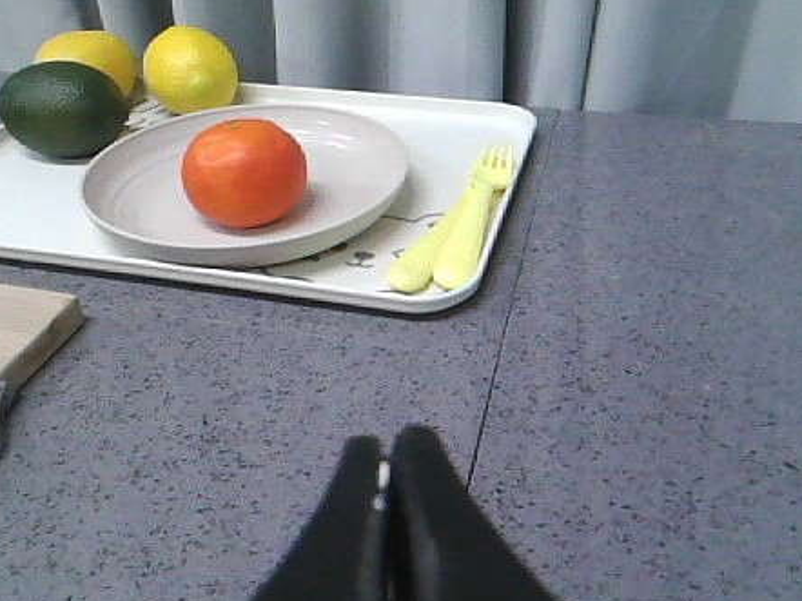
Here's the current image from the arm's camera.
[request] How broad is the orange at x=242, y=167, in millimeters? Just the number.
[reply] 71
[request] For my depth test, please say which of the plate at x=133, y=195 and the orange at x=242, y=167 is the farther object.
[reply] plate
